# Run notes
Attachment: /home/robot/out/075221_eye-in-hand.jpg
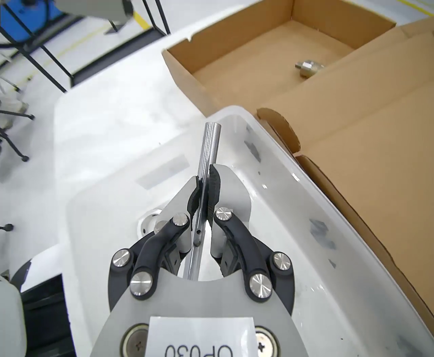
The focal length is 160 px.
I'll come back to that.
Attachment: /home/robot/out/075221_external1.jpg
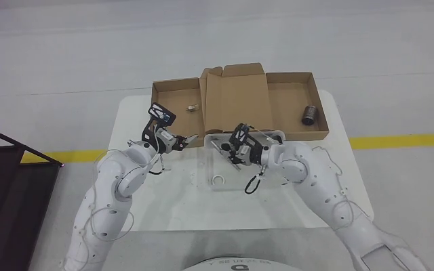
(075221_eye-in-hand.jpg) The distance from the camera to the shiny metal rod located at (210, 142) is 12.8 cm.
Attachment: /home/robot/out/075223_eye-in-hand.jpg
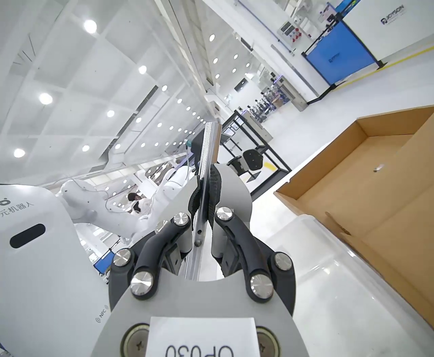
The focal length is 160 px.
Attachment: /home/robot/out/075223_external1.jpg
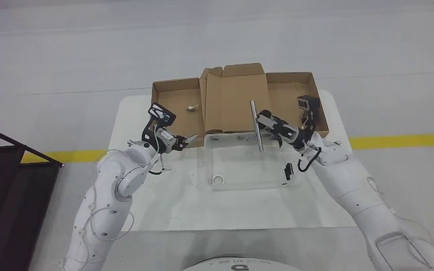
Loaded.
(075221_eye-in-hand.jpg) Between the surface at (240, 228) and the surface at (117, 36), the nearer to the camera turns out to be the surface at (240, 228).
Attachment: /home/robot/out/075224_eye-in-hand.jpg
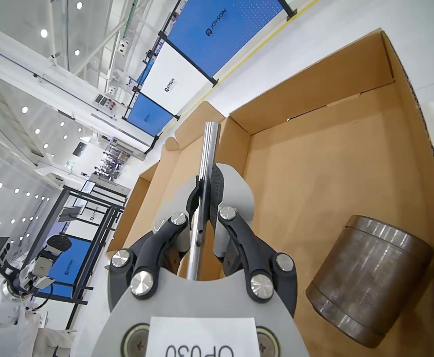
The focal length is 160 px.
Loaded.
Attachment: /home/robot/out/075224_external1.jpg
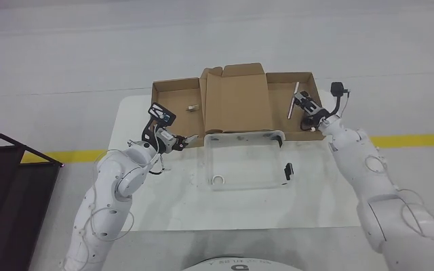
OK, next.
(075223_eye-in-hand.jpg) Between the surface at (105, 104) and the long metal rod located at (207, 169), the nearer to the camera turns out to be the long metal rod located at (207, 169).
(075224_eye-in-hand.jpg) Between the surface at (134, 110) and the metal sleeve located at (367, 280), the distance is 470.7 cm.
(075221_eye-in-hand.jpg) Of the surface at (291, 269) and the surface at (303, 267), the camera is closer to the surface at (291, 269).
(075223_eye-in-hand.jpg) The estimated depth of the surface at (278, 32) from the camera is 331.7 cm.
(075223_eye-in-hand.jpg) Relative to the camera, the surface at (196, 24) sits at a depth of 344.7 cm.
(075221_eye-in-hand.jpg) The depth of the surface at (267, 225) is 20.1 cm.
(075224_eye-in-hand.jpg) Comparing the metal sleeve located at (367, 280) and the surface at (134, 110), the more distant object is the surface at (134, 110).
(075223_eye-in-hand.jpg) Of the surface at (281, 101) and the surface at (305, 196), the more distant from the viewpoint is the surface at (281, 101).
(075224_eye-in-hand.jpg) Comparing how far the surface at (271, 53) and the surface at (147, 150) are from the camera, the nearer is the surface at (271, 53).
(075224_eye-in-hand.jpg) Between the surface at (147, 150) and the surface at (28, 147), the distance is 334.1 cm.
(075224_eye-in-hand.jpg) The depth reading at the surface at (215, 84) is 291.3 cm.
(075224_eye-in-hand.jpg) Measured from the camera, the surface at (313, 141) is 20.8 cm away.
